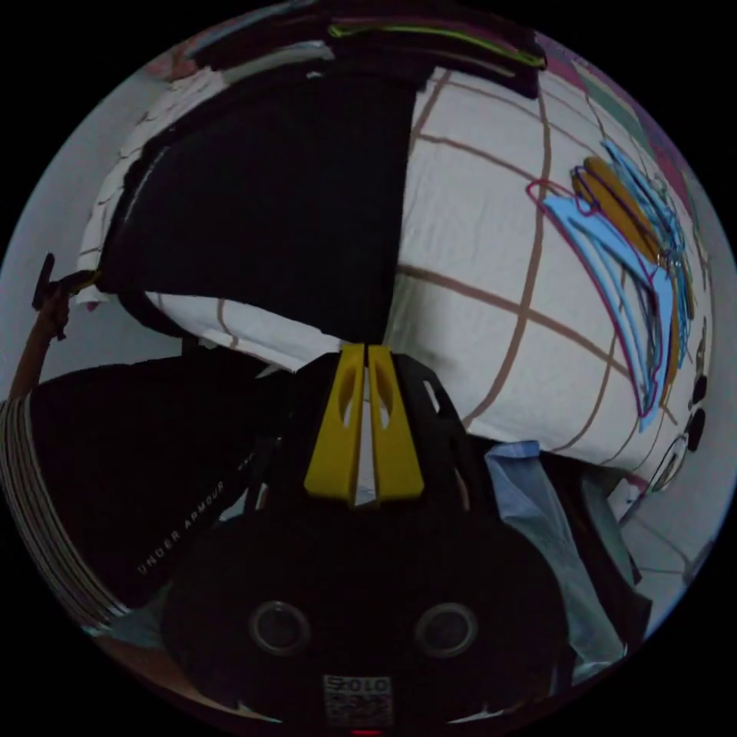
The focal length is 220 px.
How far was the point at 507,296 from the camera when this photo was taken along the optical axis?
0.220 m

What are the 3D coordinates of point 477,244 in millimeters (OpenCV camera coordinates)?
(136, -158, 213)

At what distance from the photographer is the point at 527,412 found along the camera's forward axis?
0.868ft

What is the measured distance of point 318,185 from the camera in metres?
0.230

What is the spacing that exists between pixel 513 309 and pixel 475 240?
0.316 ft

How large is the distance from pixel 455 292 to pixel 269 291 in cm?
24.7

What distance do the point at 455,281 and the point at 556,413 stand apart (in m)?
0.255

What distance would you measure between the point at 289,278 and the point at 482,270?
253 millimetres

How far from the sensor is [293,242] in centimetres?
25.7

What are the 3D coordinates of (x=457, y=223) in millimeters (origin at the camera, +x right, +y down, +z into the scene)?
(112, -185, 211)

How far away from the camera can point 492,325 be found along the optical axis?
0.231 metres

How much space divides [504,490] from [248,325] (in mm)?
476

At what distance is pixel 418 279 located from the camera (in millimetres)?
234

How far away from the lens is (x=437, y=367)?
0.845ft

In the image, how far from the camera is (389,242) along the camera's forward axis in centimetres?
24.6

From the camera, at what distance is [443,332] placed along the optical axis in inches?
9.55

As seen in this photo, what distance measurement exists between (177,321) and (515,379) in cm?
61.4

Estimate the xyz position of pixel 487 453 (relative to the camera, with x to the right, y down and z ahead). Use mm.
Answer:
(212, 135, 325)
